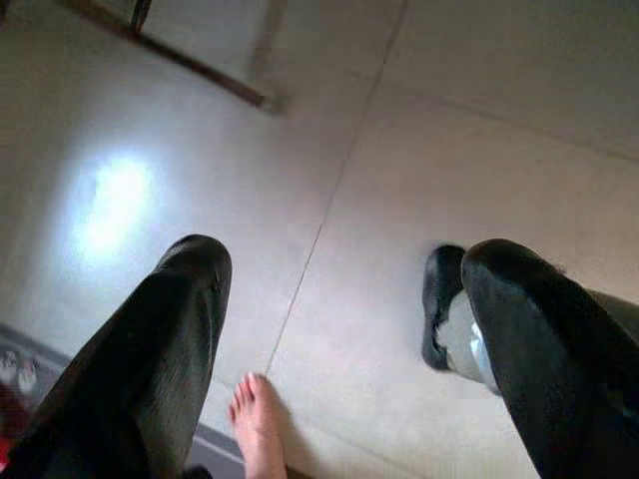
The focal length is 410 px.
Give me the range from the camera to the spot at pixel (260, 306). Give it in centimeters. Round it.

about 68 centimeters

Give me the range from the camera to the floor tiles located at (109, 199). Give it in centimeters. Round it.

about 75 centimeters

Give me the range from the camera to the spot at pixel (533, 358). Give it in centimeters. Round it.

about 7 centimeters

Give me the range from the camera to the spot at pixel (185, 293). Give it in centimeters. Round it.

about 7 centimeters

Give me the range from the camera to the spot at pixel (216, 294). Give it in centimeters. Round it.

about 9 centimeters

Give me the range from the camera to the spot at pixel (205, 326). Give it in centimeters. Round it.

about 8 centimeters

